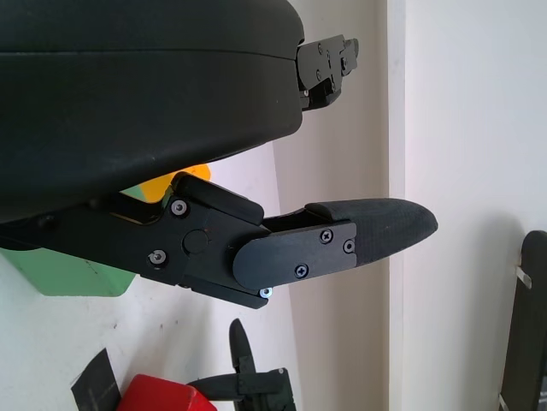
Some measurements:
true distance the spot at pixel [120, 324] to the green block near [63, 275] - 8.1 cm
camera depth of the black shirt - Not visible
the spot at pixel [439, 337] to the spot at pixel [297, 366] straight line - 33.8 cm
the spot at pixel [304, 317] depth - 67.2 cm
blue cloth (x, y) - No blue cloth visible
